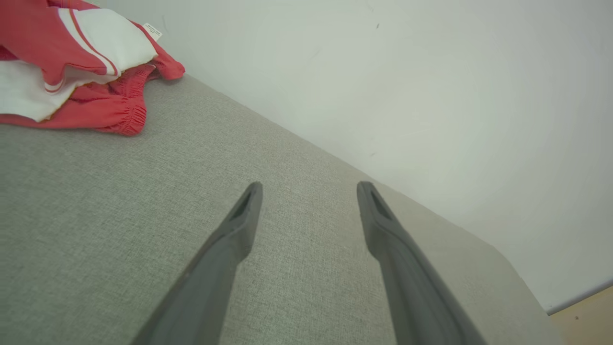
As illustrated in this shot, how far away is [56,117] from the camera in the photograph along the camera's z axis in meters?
0.196

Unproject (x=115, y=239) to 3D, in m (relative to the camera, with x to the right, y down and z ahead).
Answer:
(-0.140, 0.041, 0.165)

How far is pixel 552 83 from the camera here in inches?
20.43

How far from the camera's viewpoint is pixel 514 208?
0.714 meters

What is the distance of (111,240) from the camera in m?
0.163

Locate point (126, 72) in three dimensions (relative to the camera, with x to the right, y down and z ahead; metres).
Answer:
(-0.225, -0.138, 0.279)

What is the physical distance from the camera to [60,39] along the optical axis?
0.206 m

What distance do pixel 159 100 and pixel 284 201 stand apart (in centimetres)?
21.8

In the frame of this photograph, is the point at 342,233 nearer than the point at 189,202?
No

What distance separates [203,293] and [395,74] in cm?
59.8

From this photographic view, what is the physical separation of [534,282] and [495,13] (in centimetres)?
102.5

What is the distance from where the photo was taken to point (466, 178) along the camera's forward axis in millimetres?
667

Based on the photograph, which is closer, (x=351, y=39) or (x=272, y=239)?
(x=272, y=239)

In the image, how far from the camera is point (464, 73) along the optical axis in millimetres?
522

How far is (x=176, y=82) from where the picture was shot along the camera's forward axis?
366mm

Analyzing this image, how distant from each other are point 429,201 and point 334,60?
0.502 metres

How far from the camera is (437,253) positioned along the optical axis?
379 millimetres

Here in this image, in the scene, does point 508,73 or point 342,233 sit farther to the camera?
point 508,73

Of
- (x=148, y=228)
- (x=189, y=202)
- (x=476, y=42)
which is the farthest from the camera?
(x=476, y=42)

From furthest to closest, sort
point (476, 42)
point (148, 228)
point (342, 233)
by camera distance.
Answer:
point (476, 42)
point (342, 233)
point (148, 228)

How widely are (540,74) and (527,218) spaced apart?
1.536 ft

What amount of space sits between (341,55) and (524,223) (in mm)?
806

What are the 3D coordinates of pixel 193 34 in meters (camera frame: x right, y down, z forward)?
(-0.257, -0.337, 0.511)
